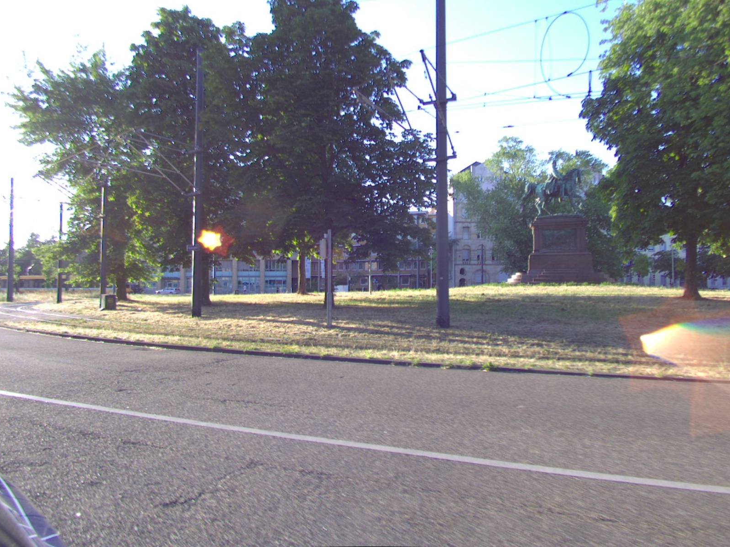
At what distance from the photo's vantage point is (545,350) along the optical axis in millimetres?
10534

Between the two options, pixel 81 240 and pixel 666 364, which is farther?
pixel 81 240

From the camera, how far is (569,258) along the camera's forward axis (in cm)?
3780

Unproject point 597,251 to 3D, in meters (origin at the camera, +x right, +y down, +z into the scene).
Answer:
(29.69, -2.75, 57.46)

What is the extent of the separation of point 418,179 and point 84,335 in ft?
40.9

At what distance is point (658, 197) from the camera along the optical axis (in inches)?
724

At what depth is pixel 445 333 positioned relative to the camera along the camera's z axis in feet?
43.2

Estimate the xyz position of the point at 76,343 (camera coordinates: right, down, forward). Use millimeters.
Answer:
(-8071, 1894, 12915)

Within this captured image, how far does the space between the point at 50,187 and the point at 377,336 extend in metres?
25.0

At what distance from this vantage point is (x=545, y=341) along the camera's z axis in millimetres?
11724

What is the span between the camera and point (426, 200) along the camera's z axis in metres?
16.4

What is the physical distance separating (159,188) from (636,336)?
21.4 m

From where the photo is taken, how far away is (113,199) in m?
28.8

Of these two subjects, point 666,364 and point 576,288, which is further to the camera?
point 576,288

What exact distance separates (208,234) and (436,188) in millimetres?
15489

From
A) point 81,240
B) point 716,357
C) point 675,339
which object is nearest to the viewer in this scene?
point 716,357

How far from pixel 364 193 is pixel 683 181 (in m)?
13.1

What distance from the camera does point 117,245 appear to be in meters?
30.8

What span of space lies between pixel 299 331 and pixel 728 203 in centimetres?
1760

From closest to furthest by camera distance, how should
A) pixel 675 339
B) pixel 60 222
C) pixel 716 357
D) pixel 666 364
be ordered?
pixel 666 364 → pixel 716 357 → pixel 675 339 → pixel 60 222

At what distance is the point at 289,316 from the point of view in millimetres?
17731

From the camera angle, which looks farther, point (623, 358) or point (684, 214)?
point (684, 214)

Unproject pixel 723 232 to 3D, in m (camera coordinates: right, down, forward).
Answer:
(16.20, -1.81, 20.22)
